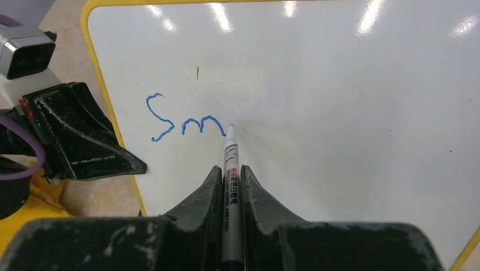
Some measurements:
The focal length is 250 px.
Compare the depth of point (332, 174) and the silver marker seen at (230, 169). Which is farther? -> point (332, 174)
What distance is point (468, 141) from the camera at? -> 6.8 inches
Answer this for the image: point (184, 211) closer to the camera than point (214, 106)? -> yes
